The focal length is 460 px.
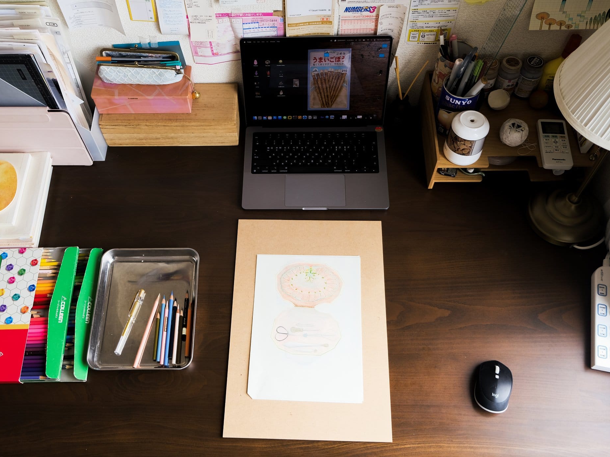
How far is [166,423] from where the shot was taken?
844mm

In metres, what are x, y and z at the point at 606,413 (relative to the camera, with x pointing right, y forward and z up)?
(0.55, 0.84, -0.34)

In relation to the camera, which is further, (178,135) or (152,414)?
(178,135)

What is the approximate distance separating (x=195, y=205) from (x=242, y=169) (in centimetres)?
14

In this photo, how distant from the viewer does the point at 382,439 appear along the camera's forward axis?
82cm

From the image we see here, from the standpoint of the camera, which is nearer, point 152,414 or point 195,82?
point 152,414

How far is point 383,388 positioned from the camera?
0.86 m

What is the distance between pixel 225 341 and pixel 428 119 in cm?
67

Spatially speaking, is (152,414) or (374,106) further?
(374,106)

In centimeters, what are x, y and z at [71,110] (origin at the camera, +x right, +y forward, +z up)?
(-51, 100, 26)

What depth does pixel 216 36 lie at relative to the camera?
99cm

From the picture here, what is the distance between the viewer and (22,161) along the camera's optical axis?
102 cm

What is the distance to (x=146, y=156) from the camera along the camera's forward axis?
1107mm

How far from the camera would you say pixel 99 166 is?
110 centimetres

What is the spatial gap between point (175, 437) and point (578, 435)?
72 cm

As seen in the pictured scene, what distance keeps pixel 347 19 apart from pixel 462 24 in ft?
0.81

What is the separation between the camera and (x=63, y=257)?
36.5 inches

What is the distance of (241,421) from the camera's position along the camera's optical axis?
0.84m

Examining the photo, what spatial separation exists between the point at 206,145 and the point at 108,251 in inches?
13.5

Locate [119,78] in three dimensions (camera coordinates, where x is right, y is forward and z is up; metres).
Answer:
(-0.40, 1.01, 0.33)

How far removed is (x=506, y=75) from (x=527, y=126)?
0.14 metres
